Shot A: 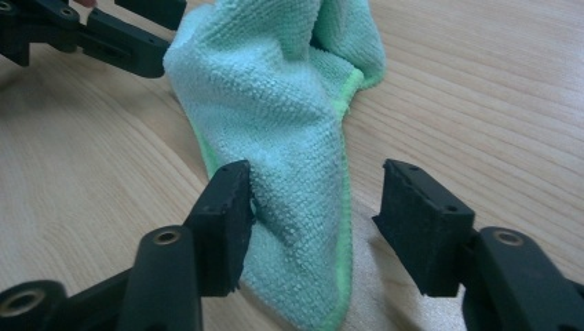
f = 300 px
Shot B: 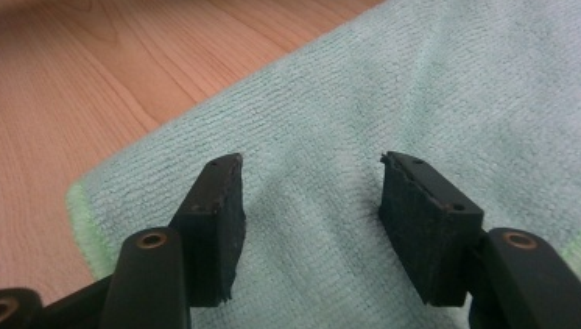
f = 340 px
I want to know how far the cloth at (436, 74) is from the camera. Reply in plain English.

13.5 centimeters from the camera.

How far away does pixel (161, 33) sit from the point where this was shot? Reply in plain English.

I'd say 17.4 centimeters.

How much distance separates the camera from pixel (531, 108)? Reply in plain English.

The depth is 12.0 centimeters.

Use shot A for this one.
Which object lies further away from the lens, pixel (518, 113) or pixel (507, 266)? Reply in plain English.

Probably pixel (518, 113).

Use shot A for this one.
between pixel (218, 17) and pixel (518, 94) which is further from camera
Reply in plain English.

Pixel (518, 94) is further away.

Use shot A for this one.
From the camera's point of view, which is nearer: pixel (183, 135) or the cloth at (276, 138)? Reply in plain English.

The closer one is the cloth at (276, 138).

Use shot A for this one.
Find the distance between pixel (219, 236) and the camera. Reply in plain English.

It's about 6.9 centimeters away.

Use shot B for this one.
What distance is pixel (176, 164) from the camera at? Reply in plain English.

Estimated at 11.1 centimeters.

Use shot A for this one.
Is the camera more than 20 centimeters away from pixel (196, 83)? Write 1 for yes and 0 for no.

0

